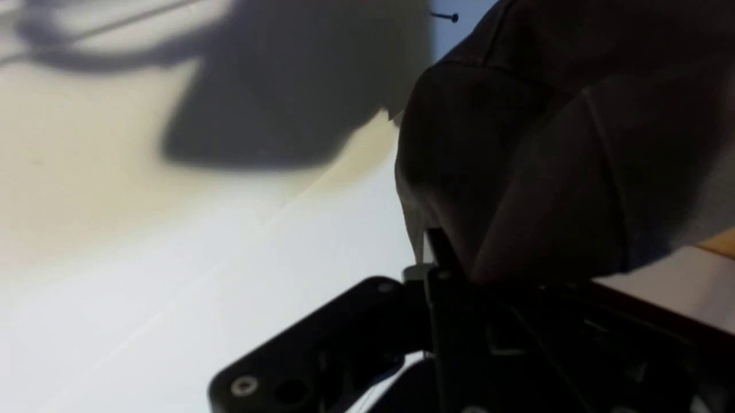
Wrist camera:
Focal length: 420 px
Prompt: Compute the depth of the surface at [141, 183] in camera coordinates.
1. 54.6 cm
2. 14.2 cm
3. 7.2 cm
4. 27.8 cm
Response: 2

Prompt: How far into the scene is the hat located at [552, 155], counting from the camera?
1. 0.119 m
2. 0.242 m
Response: 1

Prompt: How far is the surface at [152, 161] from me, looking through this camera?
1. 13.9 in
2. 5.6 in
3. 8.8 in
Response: 2

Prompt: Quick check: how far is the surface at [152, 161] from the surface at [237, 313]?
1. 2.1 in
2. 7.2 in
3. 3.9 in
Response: 3

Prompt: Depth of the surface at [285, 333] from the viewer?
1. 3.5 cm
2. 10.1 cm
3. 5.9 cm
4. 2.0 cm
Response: 2

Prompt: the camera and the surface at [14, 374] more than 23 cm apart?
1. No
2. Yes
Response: 1

